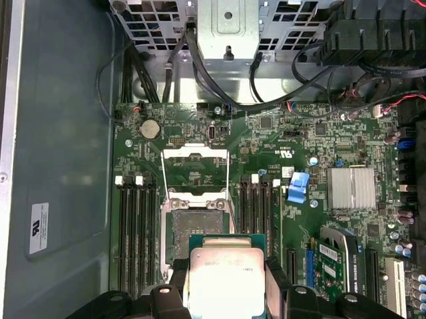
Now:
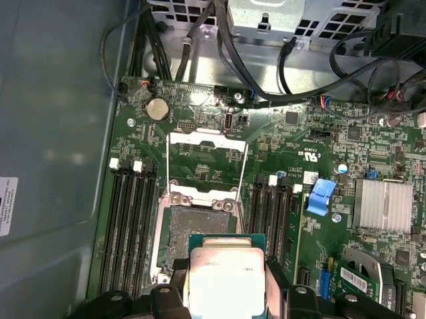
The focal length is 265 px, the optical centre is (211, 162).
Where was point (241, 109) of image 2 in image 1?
[221, 120]
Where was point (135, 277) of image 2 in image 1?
[148, 275]
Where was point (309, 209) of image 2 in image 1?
[289, 199]
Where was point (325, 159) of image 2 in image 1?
[298, 154]
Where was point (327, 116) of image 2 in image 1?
[296, 117]
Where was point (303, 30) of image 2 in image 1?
[267, 46]
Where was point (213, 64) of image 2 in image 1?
[194, 83]
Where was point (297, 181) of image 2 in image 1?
[276, 176]
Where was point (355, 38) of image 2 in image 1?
[311, 49]
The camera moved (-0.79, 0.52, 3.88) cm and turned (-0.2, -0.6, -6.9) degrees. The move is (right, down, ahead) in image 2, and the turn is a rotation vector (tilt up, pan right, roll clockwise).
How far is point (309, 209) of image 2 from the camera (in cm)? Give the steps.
Same point in image 1: (289, 199)
Lens distortion: small
Corrected for the turn = (289, 199) rotated by (0.2, 0.6, 6.9) degrees = (287, 207)
Shift in x = 287 - 309 = -22 px
Pixels from centre = 287 - 211 = 76 px
Depth = (focal length * move right - pixels from centre * move ahead) / shift = (265 * (-0.79) - 76 * 3.88) / (-22) = (-209.35 - 294.88) / (-22) = -504.23 / (-22) = 22.9 cm
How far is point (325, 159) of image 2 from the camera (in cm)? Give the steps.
Same point in image 1: (298, 154)
Lens distortion: small
Corrected for the turn = (298, 154) rotated by (0.2, 0.6, 6.9) degrees = (301, 164)
Shift in x = 301 - 325 = -24 px
Pixels from centre = 301 - 211 = 90 px
Depth = (focal length * move right - pixels from centre * move ahead) / shift = (265 * (-0.79) - 90 * 3.88) / (-24) = (-209.35 - 349.2) / (-24) = -558.55 / (-24) = 23.3 cm
